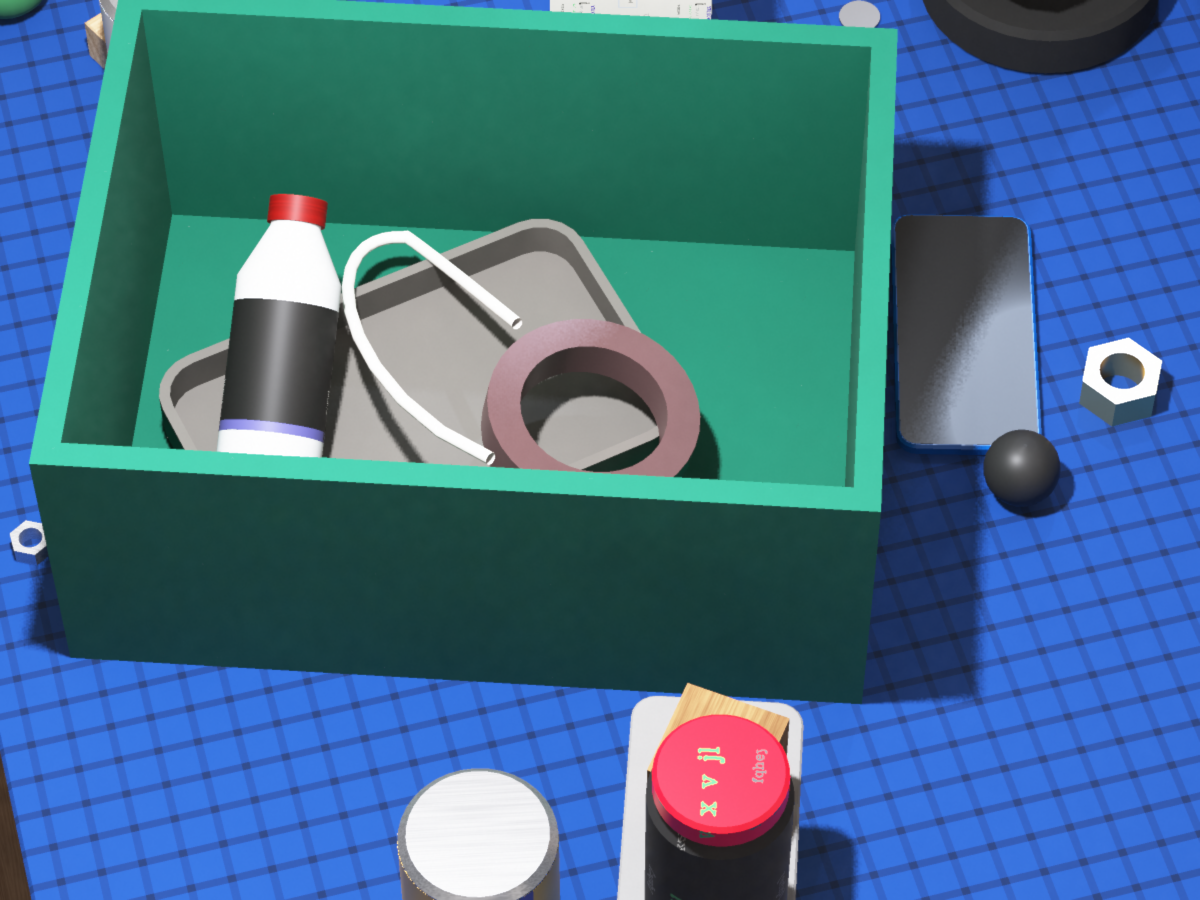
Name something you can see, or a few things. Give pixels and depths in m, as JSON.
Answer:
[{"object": "phone", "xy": [963, 332], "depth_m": 2.056}]

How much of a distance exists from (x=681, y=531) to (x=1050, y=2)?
49.5 centimetres

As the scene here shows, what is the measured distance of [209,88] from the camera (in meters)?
2.023

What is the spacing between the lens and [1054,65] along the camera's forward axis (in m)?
2.163

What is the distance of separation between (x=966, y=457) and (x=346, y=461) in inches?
14.75

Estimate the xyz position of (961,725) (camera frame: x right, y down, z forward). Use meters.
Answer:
(0.180, 0.138, 1.924)

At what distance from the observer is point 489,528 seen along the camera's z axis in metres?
1.827

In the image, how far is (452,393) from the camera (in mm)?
2025

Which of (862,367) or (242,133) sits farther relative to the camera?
(242,133)

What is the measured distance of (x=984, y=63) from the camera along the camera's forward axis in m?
2.177

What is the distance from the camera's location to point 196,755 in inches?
75.39

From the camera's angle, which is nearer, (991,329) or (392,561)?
(392,561)

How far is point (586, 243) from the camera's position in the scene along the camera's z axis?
2099 mm

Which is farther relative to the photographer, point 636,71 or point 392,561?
point 636,71

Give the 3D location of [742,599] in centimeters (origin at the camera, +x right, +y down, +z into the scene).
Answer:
(6.9, 7.2, 186.1)

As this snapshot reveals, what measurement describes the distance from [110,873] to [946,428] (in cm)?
49.4

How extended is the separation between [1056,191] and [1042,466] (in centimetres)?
21.5

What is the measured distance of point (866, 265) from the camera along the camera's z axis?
1877 millimetres
